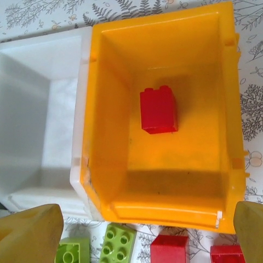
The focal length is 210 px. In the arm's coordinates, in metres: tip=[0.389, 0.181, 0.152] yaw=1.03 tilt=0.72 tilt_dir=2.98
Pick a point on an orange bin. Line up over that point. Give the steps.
Orange bin: pixel (100, 109)
Going straight down, the gripper lands at: (184, 195)
Gap right in the picture: about -0.061 m
Gap up in the picture: about 0.073 m
Picture right, in the arm's axes = (cos(yaw), sin(yaw)) = (cos(1.03), sin(1.03)) = (0.515, 0.857)
Picture up, in the arm's axes = (-sin(yaw), cos(yaw)) = (-0.857, 0.515)
Move = gap right * picture right + gap up * picture up = -0.061 * (0.515, 0.857) + 0.073 * (-0.857, 0.515) = (-0.094, -0.015) m
Goal = tip + move = (0.389, 0.181) + (-0.094, -0.015) = (0.295, 0.166) m
Length of the move = sqrt((-0.094)^2 + (-0.015)^2) = 0.095 m
Already lined up (within 0.02 m)? 0.095 >= 0.02, so no
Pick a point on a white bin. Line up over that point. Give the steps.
White bin: pixel (29, 126)
Going straight down, the gripper lands at: (184, 195)
Gap right in the picture: about -0.183 m
Gap up in the picture: about 0.079 m
Picture right, in the arm's axes = (cos(yaw), sin(yaw)) = (cos(1.03), sin(1.03)) = (0.515, 0.857)
Picture up, in the arm's axes = (-sin(yaw), cos(yaw)) = (-0.857, 0.515)
Move = gap right * picture right + gap up * picture up = -0.183 * (0.515, 0.857) + 0.079 * (-0.857, 0.515) = (-0.162, -0.116) m
Goal = tip + move = (0.389, 0.181) + (-0.162, -0.116) = (0.227, 0.065) m
Length of the move = sqrt((-0.162)^2 + (-0.116)^2) = 0.199 m
Already lined up (within 0.02 m)? 0.199 >= 0.02, so no
